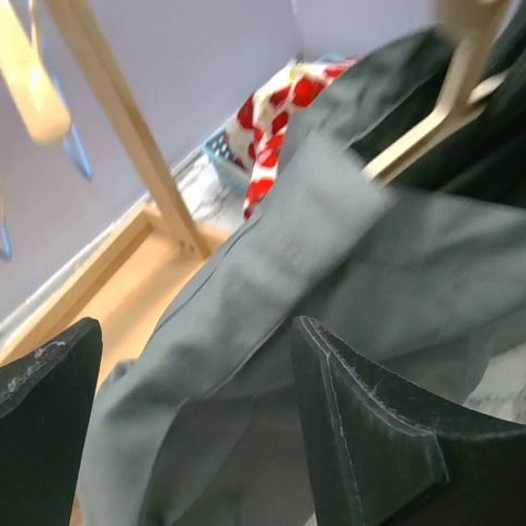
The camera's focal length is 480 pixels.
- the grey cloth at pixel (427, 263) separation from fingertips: 13.7 centimetres.
